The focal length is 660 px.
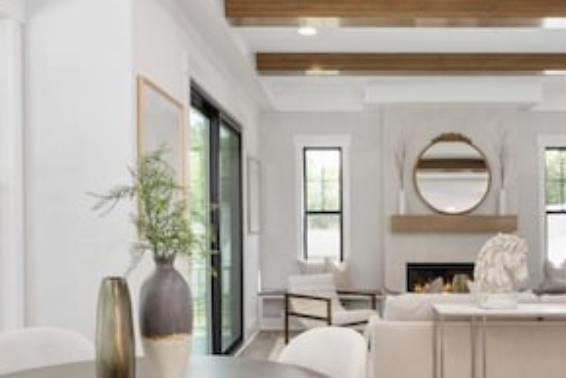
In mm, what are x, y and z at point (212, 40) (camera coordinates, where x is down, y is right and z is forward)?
(-1068, -508, 4899)

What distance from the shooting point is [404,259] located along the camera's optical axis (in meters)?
7.36

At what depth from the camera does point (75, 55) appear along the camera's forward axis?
3278 mm

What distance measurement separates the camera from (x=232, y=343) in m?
6.01

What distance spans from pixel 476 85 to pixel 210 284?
12.5ft

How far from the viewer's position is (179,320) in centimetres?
197

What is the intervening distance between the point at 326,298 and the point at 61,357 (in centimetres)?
340

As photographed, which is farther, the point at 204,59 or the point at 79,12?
the point at 204,59

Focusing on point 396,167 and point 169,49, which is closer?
point 169,49

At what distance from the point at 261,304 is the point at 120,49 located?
4684 millimetres

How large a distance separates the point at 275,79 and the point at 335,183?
1.54 m

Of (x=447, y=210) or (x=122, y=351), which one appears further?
(x=447, y=210)

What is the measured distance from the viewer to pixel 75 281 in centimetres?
320

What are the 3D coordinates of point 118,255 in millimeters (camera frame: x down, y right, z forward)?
(326, -793, 3203)

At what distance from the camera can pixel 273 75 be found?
20.9 ft

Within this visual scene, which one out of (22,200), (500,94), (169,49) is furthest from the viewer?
(500,94)

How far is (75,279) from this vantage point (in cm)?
320

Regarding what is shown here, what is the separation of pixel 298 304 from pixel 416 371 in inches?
96.6

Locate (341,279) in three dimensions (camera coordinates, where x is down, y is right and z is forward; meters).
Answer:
(0.99, 0.64, 7.16)

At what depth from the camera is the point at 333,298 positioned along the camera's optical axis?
6168 mm

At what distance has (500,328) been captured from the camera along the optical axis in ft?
12.7

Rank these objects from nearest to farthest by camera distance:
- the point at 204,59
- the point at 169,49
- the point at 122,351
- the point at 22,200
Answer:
the point at 122,351 → the point at 22,200 → the point at 169,49 → the point at 204,59

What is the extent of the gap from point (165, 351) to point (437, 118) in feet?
19.8
